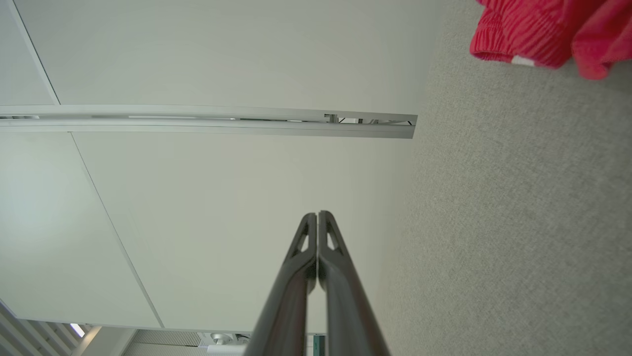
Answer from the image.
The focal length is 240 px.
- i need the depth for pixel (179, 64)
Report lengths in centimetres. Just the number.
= 64.3
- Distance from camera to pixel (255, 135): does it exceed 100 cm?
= No
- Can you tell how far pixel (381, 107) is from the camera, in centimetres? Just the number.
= 65.7
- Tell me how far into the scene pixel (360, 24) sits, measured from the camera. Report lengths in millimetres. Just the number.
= 569
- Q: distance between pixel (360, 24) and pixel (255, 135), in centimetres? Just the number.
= 38.5
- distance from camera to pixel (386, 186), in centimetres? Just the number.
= 75.2
